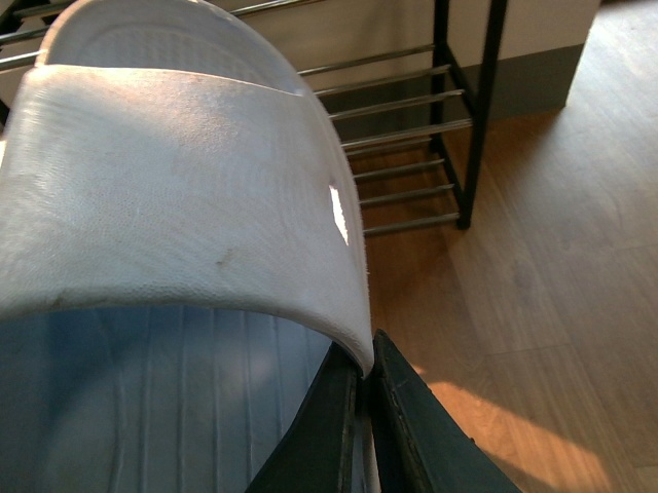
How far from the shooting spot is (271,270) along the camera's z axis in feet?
0.235

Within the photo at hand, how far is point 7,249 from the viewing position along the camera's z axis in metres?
0.063

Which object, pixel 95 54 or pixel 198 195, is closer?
pixel 198 195

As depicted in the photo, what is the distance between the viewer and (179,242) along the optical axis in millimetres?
67

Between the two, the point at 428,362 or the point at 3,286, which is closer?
the point at 3,286

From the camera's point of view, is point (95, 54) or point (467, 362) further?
point (467, 362)

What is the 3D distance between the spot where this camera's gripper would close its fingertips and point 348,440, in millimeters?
37

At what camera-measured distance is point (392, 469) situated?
7.4 centimetres

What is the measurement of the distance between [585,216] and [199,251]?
70.3 cm

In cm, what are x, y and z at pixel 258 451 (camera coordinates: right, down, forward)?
(-1.9, 5.4, 11.0)

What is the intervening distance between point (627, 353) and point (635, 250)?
165mm

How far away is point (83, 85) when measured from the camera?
0.275ft

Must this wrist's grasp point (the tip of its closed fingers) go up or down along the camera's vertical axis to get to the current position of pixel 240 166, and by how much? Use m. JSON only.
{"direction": "up", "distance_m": 0.039}

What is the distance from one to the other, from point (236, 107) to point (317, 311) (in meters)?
0.050

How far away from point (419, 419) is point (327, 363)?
0.066 ft

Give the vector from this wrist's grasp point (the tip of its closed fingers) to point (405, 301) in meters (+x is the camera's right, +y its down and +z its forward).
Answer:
(0.104, 0.051, 0.500)

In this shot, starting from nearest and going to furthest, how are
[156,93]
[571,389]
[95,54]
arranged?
[156,93]
[95,54]
[571,389]

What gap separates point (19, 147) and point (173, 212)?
33 millimetres

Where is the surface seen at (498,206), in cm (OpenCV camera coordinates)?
(27.6, -7.3, 66.7)

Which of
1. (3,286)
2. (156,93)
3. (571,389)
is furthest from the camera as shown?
(571,389)

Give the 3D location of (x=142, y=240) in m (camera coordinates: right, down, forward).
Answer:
(-0.030, -0.002, 0.065)

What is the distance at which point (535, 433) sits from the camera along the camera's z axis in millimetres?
483

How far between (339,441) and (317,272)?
0.030m

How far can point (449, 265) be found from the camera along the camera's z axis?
62.2 centimetres

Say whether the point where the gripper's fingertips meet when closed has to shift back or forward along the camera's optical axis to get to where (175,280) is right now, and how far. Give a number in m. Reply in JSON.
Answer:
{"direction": "back", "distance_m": 0.038}

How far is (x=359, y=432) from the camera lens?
86mm

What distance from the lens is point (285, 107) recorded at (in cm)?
10.2
